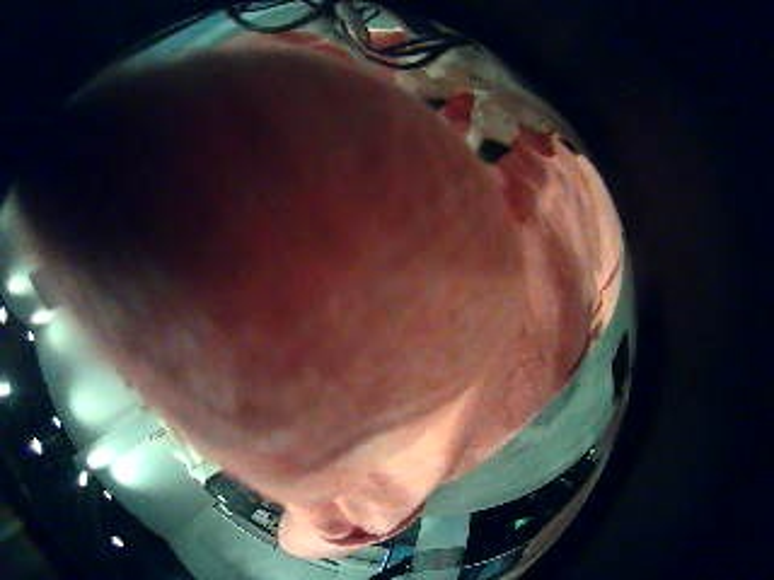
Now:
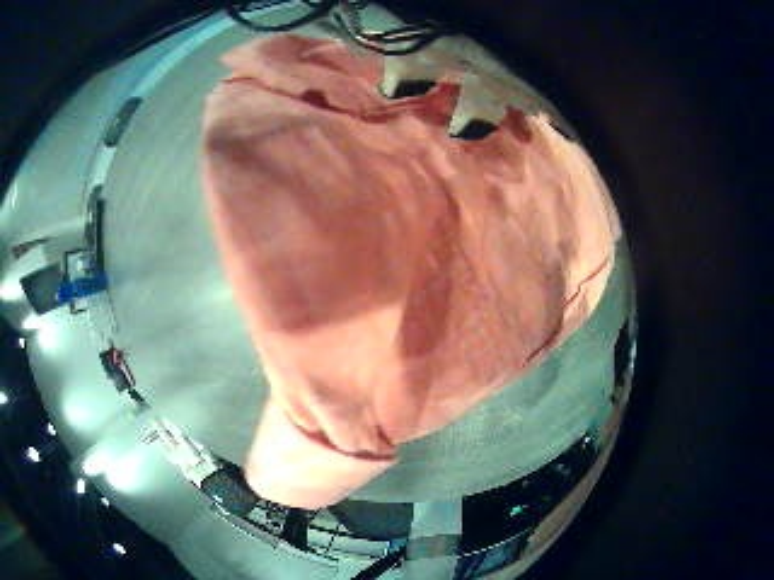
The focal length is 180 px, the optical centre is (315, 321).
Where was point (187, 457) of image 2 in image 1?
[193, 456]
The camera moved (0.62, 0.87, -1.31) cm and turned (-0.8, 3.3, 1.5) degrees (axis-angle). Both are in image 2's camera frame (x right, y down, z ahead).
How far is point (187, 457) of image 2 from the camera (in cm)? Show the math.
Same point in image 1: (193, 456)
Lens distortion: too large to triangulate
Estimated depth ≈ 156.4 cm
